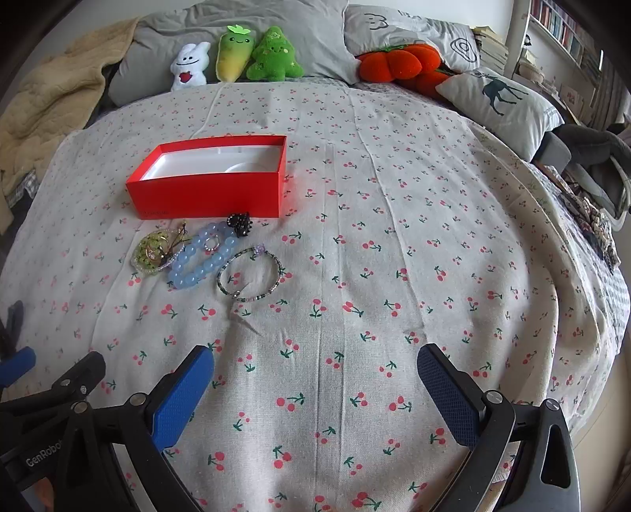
Q: Could you estimate how far the point at 286,329 is from the camera in cm?
A: roughly 17.1cm
Q: What is the distance between the point at 288,164 and the point at 286,329, measured point to point in cm?
A: roughly 23.8cm
Q: Can you estimate how far the point at 436,148 is from the point at 335,224 in cm?
A: roughly 33.4cm
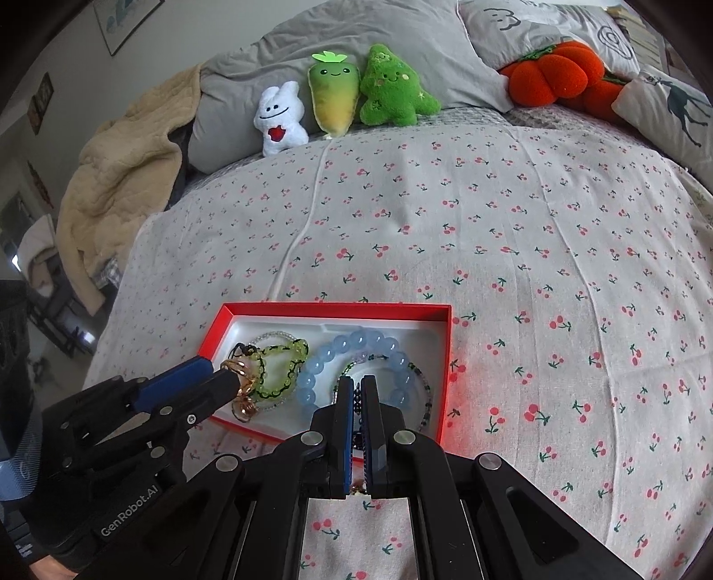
Q: Could you estimate how far the point at 125,313 is from the camera in cm?
A: roughly 39.0cm
Q: What is the distance between the point at 283,182 and the point at 168,352, measured point to point in cm?
A: roughly 29.0cm
Q: Can you estimate how far the point at 190,444 is from the point at 494,161 in cm?
A: roughly 45.4cm
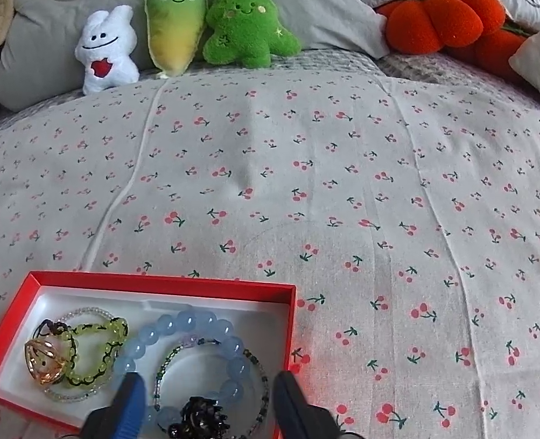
Q: Could you estimate how far the point at 254,173 is from the camera in cm?
A: roughly 30.6cm
Q: What is the distance between the point at 254,173 and the point at 60,27, measured point to point in cm?
A: roughly 60.6cm
Q: Can you estimate how far the point at 348,39 is from the point at 260,59 in cm?
A: roughly 22.9cm
